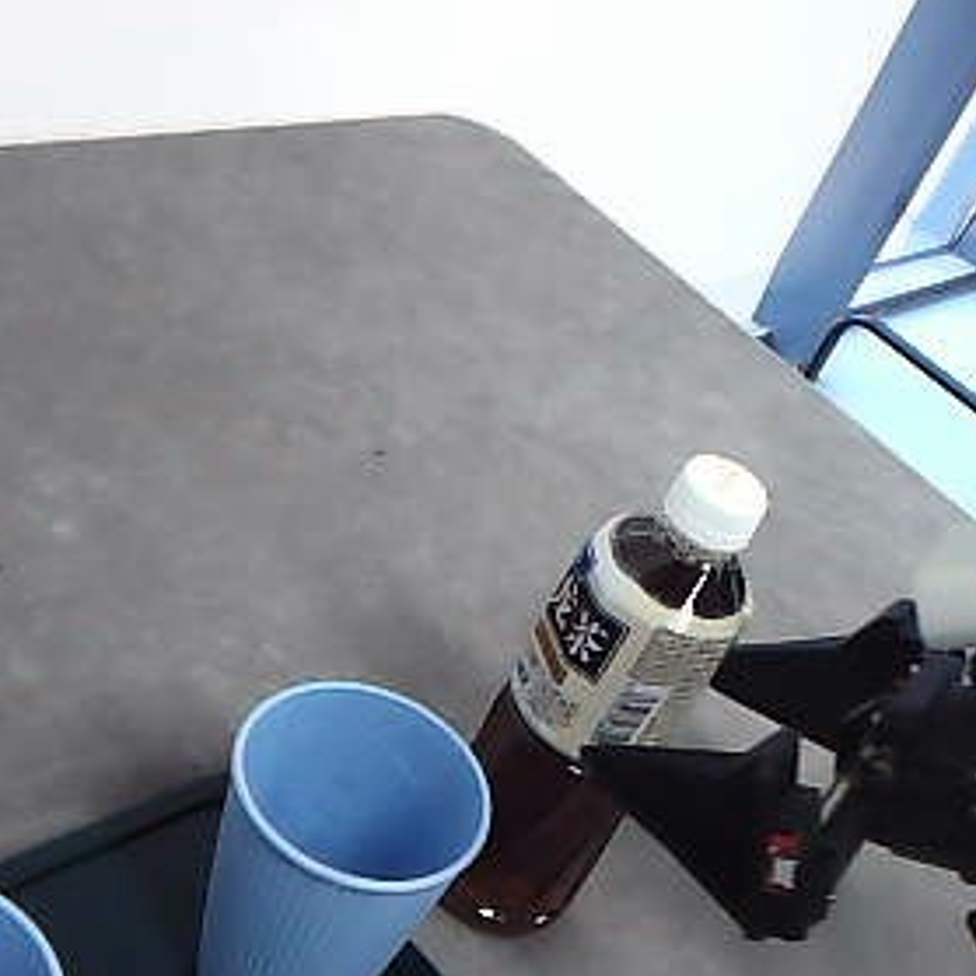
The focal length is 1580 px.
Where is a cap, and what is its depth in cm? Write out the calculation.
Location: (715, 501)
Opposite edges: (676, 476), (754, 528)
Span in pixels = sqrt((754 - 676)**2 + (528 - 476)**2) = 94 px
Real span ~ 3.1 cm
Distance from the camera = focal length * real span / span in pixels = 1580 * 3.1 / 94 = 52.1 cm
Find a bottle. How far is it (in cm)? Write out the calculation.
Location: (634, 631)
Opposite edges: (527, 646), (663, 731)
Span in pixels = sqrt((663 - 527)**2 + (731 - 646)**2) = 160 px
Real span ~ 5.8 cm
Distance from the camera = focal length * real span / span in pixels = 1580 * 5.8 / 160 = 57.3 cm
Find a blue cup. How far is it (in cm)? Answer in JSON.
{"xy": [355, 809], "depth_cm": 55.5}
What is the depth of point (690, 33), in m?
1.394
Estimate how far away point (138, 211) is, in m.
0.929
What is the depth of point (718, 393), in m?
1.051
